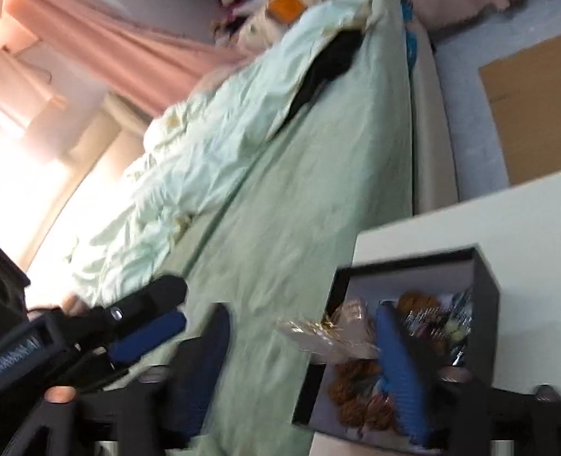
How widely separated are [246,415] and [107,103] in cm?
241.2

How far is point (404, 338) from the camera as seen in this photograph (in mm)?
90

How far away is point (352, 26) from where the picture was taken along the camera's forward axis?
0.636 m

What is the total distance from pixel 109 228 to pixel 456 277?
1.200 m

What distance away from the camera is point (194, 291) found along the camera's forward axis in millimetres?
537

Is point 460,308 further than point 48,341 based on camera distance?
Yes

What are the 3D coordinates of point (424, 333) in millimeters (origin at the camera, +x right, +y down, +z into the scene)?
(85, 63, 179)

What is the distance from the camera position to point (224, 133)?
84.3cm

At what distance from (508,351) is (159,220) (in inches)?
33.16

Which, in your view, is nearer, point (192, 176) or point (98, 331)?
point (98, 331)

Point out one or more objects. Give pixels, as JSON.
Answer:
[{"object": "blurred butterfly brooch", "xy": [324, 331]}]

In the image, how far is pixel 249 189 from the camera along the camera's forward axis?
2.011ft

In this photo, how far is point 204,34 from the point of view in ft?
6.253

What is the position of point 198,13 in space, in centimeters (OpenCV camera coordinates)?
(-59.2, -148.3, 192.8)

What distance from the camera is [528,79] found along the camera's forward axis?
2.452ft

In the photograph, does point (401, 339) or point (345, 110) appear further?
point (345, 110)

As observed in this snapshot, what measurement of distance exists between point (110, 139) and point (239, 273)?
6.881 ft

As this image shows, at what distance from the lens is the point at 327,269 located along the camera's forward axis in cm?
33.5
